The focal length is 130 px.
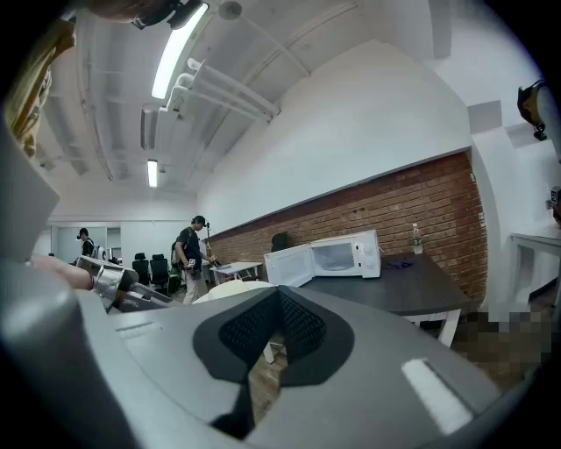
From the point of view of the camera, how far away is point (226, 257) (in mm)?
3031

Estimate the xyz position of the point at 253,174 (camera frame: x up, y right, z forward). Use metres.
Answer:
(0.759, -0.426, 1.997)

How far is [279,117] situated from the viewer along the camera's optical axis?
160.7 centimetres

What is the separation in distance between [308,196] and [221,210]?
7.276ft

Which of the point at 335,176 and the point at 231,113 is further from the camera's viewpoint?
the point at 231,113

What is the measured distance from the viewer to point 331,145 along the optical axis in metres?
1.149

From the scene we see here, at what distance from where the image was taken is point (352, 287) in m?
0.626

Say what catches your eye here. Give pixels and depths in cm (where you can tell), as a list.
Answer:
- water bottle (415, 238)
- microwave (343, 255): 102.4 cm

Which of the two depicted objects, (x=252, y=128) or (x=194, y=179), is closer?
(x=252, y=128)

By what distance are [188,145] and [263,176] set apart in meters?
2.110

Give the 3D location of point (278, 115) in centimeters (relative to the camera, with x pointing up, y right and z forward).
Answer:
(155.2, -3.6, 161.9)

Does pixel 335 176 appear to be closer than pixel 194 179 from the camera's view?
Yes

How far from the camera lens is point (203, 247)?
3783mm

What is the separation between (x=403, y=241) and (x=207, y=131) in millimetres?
3387

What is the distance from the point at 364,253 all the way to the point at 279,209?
1143 millimetres

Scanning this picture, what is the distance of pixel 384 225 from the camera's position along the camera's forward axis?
3.239 ft

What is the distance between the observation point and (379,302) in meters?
0.421

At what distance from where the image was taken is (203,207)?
12.583ft
